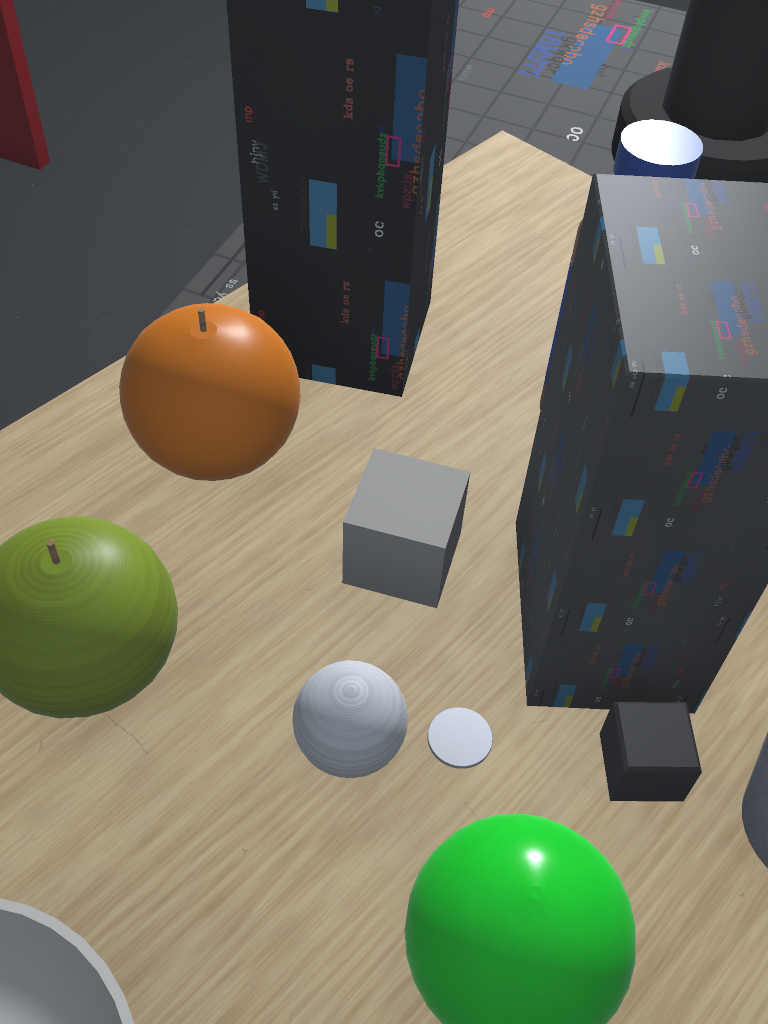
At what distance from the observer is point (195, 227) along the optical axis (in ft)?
5.89

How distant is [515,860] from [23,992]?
0.507 ft

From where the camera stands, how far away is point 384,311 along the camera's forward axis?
1.486 feet

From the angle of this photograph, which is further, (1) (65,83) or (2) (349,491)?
(1) (65,83)

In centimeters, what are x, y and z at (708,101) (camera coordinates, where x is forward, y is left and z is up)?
(56.7, -17.5, 22.2)

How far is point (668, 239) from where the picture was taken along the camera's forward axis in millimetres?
295

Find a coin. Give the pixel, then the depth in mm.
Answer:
(460, 737), 379 mm

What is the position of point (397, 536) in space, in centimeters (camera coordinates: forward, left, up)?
(38.9, -0.5, -0.9)

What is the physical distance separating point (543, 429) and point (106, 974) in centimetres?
22.9

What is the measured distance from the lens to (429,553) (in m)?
0.39

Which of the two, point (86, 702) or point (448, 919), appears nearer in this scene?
point (448, 919)

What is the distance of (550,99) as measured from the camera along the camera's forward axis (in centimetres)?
66.7

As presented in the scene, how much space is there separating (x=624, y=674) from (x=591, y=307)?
5.34 inches

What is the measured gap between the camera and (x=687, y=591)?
0.33m

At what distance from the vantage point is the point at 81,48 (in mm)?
2159

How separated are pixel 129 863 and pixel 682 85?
1.590ft

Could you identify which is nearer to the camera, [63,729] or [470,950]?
[470,950]

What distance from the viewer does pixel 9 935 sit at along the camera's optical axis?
1.034 feet
